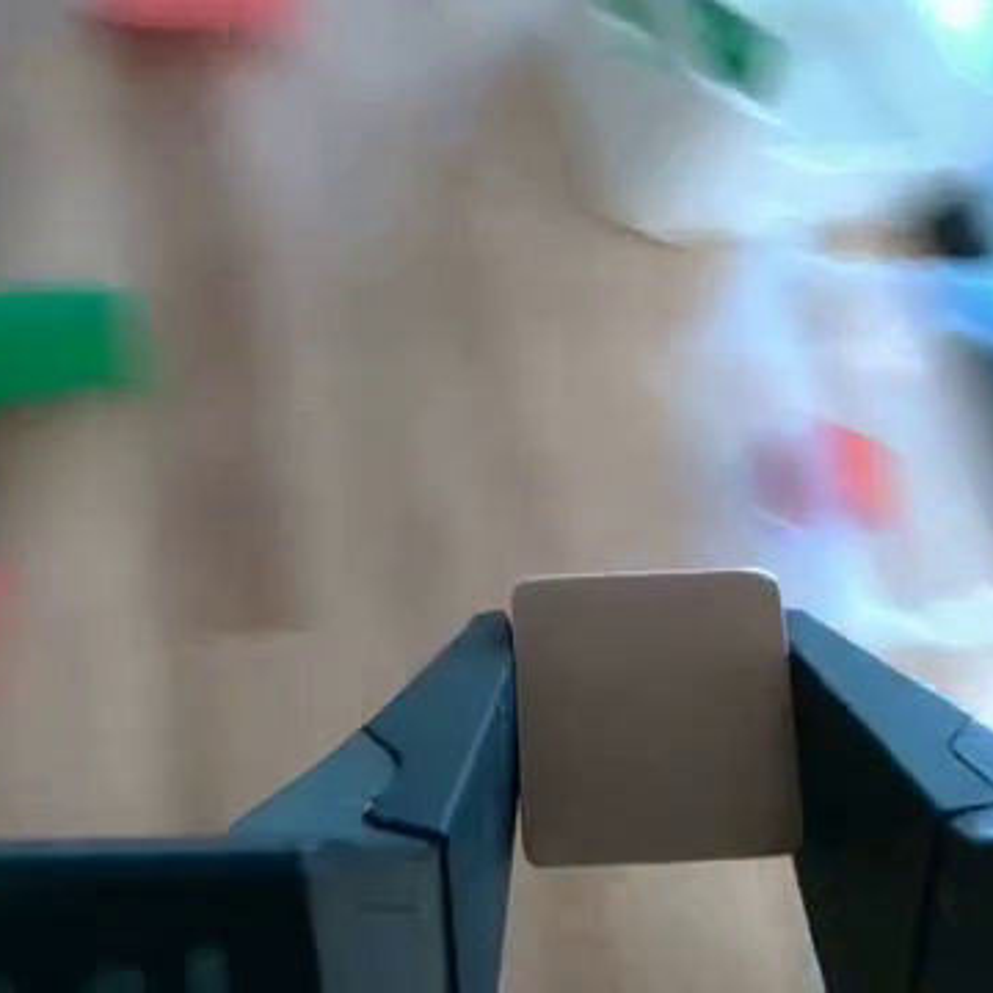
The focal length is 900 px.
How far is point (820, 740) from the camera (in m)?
0.082
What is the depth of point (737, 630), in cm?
9.2
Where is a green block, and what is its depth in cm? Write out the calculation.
Pixel: (20, 346)
Opposite edges: (1, 291), (9, 406)
Size in pixels = sqrt((9 - 1)^2 + (406 - 291)^2) = 115 px
Actual size ≈ 3.0 cm
Depth = focal length * actual size / size in pixels = 900 * 3.0 / 115 = 23.5 cm
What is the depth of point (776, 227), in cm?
40.3
